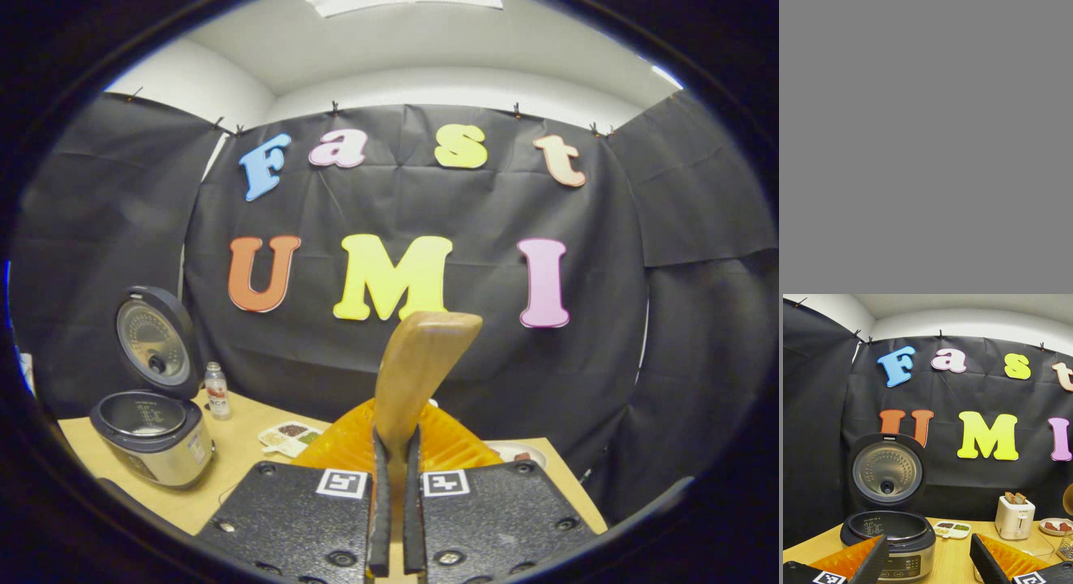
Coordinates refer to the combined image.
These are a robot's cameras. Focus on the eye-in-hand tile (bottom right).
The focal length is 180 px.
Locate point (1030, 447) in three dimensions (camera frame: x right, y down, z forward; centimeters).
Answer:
(54.7, 3.7, 83.5)

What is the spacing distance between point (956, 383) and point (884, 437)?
74.5 cm

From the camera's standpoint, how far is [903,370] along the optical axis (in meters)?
1.103

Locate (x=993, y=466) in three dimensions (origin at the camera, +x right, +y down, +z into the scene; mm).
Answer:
(338, 156, 867)

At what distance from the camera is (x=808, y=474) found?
78.0 centimetres

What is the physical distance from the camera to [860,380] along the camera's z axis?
3.607 feet

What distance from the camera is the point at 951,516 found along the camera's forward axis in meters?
0.842

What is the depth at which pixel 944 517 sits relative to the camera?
2.770ft

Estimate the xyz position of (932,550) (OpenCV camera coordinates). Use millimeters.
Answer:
(6, 247, 284)

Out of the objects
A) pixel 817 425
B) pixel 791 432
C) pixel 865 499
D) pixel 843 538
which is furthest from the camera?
pixel 817 425

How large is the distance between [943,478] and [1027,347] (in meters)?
1.168

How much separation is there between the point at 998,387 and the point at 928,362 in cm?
48.7

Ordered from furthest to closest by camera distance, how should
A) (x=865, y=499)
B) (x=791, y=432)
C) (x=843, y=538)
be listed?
(x=791, y=432) > (x=865, y=499) > (x=843, y=538)

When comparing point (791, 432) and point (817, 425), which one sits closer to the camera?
point (791, 432)

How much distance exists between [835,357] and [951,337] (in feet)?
2.649

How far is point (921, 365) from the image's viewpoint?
3.536ft

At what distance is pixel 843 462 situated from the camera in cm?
100.4

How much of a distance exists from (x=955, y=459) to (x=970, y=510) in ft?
1.045

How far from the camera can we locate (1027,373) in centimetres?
92.4

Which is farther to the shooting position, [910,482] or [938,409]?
[938,409]

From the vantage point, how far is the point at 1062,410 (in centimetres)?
82.3

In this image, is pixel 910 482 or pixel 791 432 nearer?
pixel 910 482

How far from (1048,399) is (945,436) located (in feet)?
2.223
